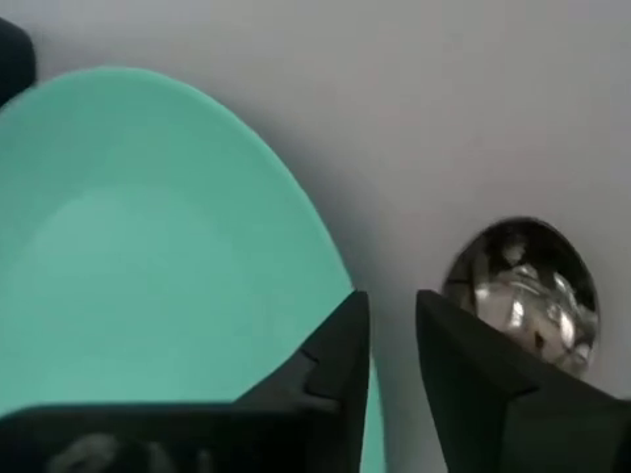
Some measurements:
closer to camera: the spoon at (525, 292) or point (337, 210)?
the spoon at (525, 292)
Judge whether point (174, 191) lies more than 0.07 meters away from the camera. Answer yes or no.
yes
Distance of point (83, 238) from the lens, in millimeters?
188 millimeters
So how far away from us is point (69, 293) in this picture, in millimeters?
192 millimeters
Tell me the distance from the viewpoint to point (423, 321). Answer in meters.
0.091 meters
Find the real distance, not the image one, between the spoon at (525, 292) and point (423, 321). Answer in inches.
1.2 inches
